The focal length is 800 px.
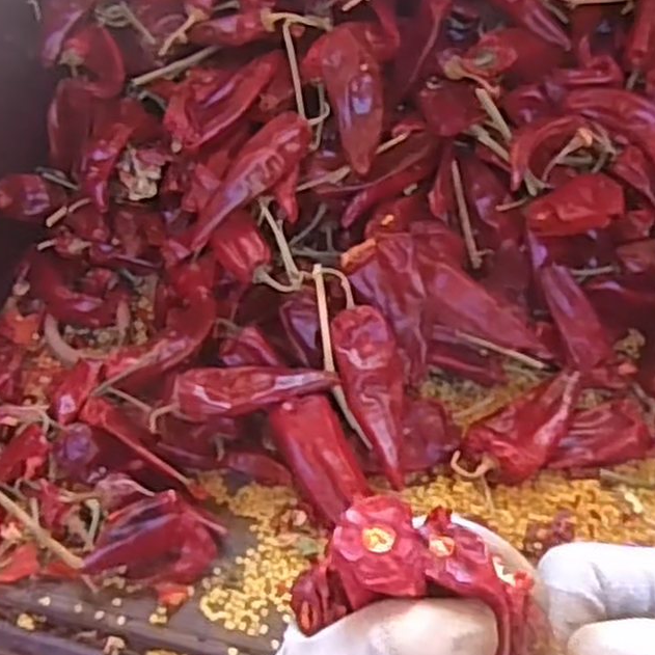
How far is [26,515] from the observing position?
1.356ft

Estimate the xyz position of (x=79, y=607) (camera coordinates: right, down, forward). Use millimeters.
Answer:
(-117, 131, 392)

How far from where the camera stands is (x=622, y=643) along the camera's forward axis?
0.796ft

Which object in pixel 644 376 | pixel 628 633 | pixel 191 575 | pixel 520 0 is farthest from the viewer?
pixel 520 0

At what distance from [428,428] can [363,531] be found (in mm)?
178

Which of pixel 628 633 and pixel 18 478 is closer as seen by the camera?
pixel 628 633

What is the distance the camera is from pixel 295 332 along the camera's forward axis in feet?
1.464

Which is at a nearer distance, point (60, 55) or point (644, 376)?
point (644, 376)

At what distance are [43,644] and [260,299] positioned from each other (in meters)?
0.208

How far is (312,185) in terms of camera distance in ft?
1.489

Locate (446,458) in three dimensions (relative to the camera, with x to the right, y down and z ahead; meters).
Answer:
(0.060, 0.065, 0.425)

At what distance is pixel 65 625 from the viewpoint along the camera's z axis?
396 mm

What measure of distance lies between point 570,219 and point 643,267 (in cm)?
5.1

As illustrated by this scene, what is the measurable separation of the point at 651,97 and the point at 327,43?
19.8cm

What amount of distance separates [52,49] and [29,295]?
0.165m

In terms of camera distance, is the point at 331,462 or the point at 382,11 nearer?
the point at 331,462

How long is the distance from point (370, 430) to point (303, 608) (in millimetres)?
149

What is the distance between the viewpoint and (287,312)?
0.445 metres

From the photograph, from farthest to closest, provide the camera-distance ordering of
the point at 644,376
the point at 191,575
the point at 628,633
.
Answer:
the point at 644,376 > the point at 191,575 > the point at 628,633

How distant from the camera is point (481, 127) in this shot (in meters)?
0.487

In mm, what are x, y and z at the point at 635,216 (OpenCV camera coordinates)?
(174, -64, 461)

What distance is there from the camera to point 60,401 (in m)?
0.445

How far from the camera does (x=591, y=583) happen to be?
260 mm
